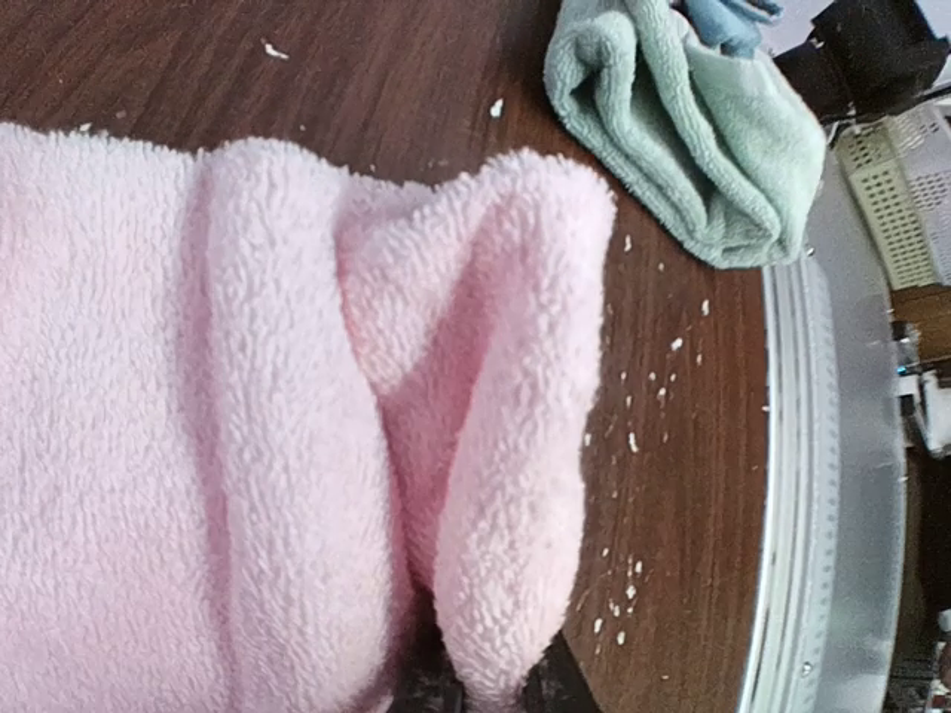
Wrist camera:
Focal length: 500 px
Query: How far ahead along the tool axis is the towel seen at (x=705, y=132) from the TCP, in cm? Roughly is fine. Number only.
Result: 12
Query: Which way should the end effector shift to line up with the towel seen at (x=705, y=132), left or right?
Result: right
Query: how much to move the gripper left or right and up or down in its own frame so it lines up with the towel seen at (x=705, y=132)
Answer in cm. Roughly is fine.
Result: 8 right / 10 up
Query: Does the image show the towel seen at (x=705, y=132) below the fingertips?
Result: no
